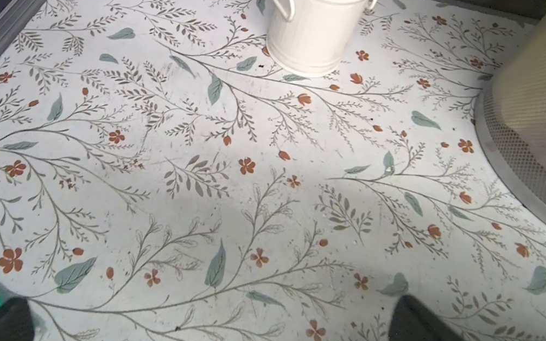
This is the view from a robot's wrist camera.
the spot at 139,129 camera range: 13.4 inches
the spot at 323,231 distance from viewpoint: 13.4 inches
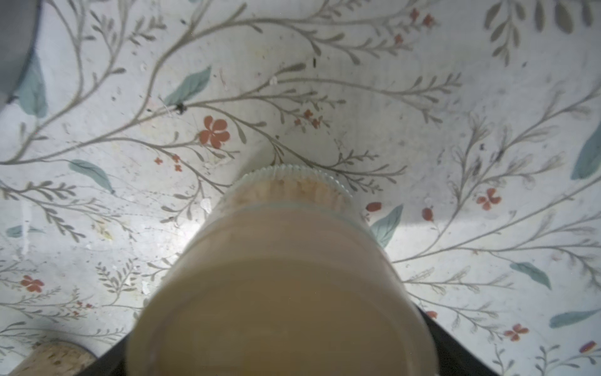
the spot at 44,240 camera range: 5.1 inches
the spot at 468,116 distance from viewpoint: 4.1 inches
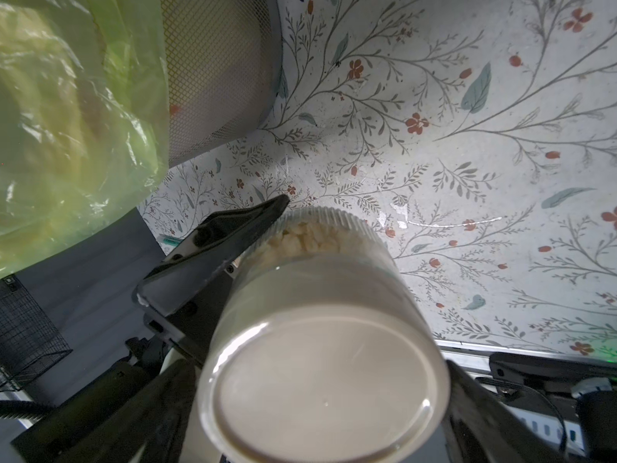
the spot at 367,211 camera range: 12.1 inches
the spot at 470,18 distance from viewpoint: 7.2 inches
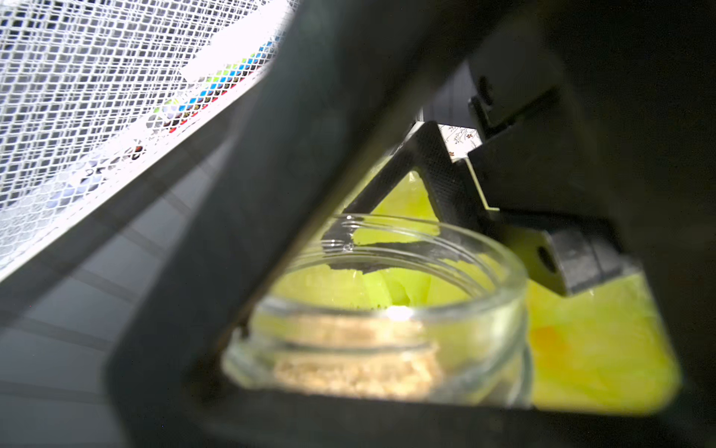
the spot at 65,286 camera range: 10.5 inches
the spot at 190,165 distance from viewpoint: 12.9 inches
